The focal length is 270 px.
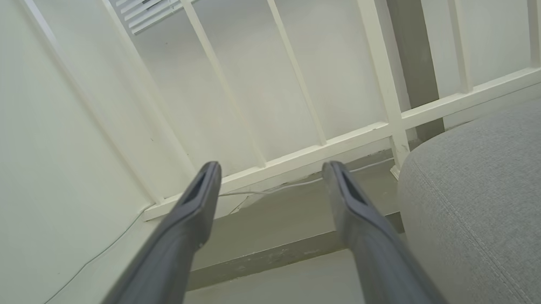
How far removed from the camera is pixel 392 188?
766mm

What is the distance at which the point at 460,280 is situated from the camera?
29.4 cm

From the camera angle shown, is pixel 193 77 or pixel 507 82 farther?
pixel 193 77

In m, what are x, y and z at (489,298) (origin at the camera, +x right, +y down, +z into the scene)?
(0.205, 0.138, 0.246)

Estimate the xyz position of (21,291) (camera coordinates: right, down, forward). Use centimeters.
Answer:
(-69.1, 39.1, 69.0)

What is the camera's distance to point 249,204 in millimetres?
1008

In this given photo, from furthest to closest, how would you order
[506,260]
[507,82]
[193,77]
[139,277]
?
[193,77] → [507,82] → [506,260] → [139,277]

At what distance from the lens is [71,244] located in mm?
764

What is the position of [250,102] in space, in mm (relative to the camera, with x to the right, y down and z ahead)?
(-70, -177, 938)

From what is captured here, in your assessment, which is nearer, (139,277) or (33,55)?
(139,277)

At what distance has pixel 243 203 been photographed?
1.033 metres

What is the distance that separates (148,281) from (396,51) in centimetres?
101.3

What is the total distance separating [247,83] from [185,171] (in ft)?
1.281

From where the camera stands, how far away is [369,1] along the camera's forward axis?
610mm

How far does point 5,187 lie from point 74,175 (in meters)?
0.160

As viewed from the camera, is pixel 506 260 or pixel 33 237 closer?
pixel 506 260

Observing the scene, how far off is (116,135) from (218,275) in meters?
0.533

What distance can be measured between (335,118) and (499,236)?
70.1cm

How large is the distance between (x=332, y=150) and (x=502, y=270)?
1.765 feet

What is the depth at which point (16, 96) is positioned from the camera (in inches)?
26.34

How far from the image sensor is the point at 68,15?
73.3 cm

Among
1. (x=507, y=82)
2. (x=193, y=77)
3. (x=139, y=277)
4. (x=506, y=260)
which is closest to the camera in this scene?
(x=139, y=277)

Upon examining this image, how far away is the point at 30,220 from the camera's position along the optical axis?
69.9 centimetres
